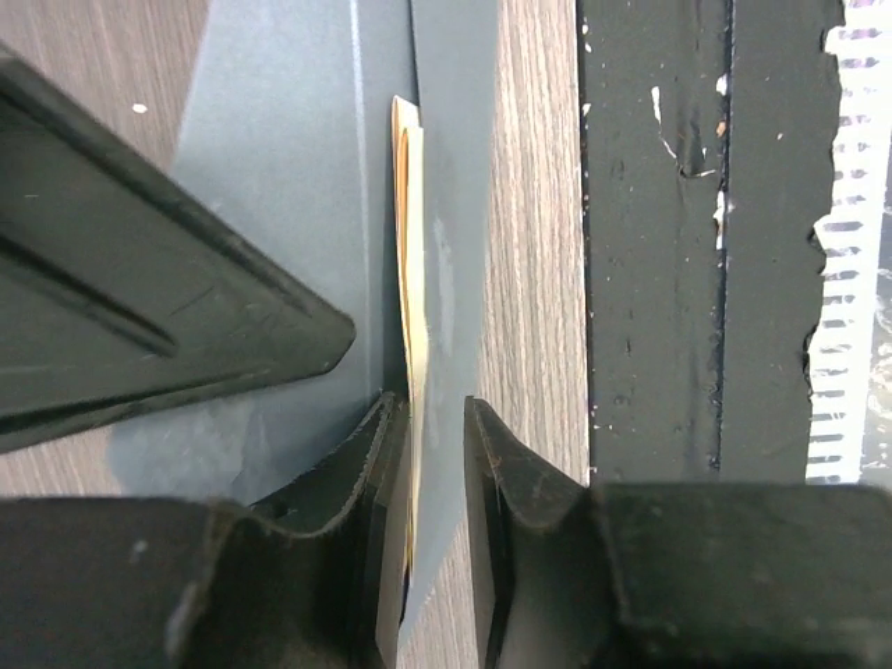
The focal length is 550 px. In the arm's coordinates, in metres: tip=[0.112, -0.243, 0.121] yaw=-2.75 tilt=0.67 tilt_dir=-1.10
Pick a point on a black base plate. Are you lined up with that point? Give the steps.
Black base plate: at (697, 279)
Where the gripper would land if lowered vertically: (452, 329)
Error right in the picture ~ 0.110 m
Error up in the picture ~ 0.024 m
Picture right, in the arm's axes = (cos(yaw), sin(yaw)) = (cos(-2.75), sin(-2.75)) = (-0.924, -0.382)
Picture up, in the arm's axes = (-sin(yaw), cos(yaw)) = (0.382, -0.924)
Move = error right * picture right + error up * picture up = 0.110 * (-0.924, -0.382) + 0.024 * (0.382, -0.924) = (-0.092, -0.064) m
New position = tip + move = (0.112, -0.243) + (-0.092, -0.064) = (0.020, -0.307) m
Length of the move = sqrt((-0.092)**2 + (-0.064)**2) = 0.112 m
Lined up (within 0.02 m)? 0.112 >= 0.02, so no
